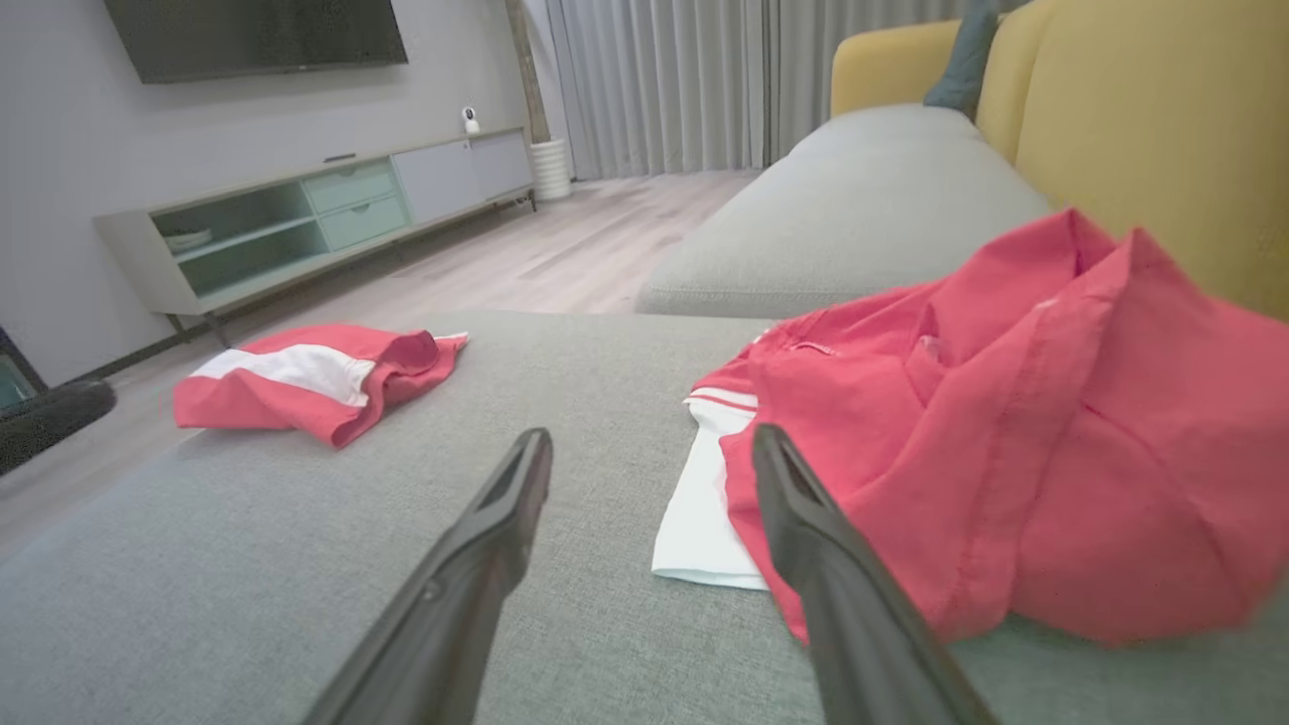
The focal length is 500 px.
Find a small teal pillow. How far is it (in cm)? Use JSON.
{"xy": [955, 94], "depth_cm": 183.7}
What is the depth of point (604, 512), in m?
0.243
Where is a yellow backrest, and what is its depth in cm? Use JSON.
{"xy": [1152, 142], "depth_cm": 50.7}
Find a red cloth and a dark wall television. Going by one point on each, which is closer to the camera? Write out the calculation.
Red cloth: at (1027, 406), depth ~ 14.5 cm
Dark wall television: at (194, 38), depth ~ 172.1 cm
Depths: 14.5 < 172.1
Closer to the camera: red cloth
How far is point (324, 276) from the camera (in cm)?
243.3
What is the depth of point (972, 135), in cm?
131.0
